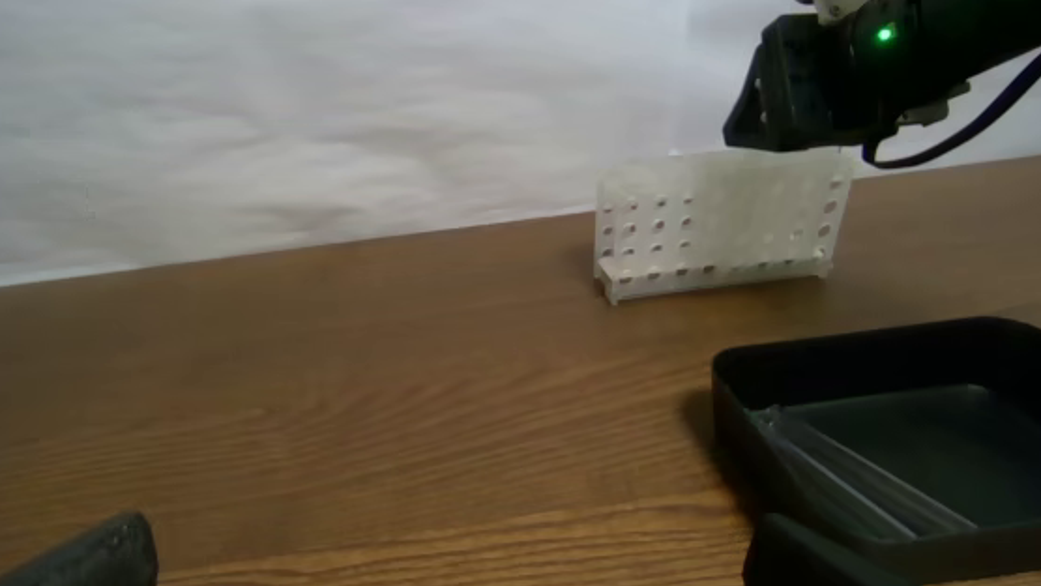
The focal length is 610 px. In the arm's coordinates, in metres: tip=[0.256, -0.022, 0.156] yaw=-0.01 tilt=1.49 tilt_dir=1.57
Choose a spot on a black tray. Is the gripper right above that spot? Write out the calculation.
Black tray: at (931, 394)
Spot straight below the gripper: below the image
Gap right in the image ~ 0.262 m
Gap up in the image ~ 0.222 m
Image right, in the arm's axes = (cos(yaw), sin(yaw)) = (cos(-0.01), sin(-0.01)) = (1.000, -0.010)
Image up, in the arm's axes = (-sin(yaw), cos(yaw)) = (0.010, 1.000)
Move = gap right * image right + gap up * image up = 0.262 * (1.000, -0.010) + 0.222 * (0.010, 1.000) = (0.264, 0.219) m
New position = tip + move = (0.256, -0.022) + (0.264, 0.219) = (0.520, 0.197) m
Length of the move = sqrt(0.264**2 + 0.219**2) = 0.343 m
Lined up (within 0.02 m)? 0.343 >= 0.02, so no
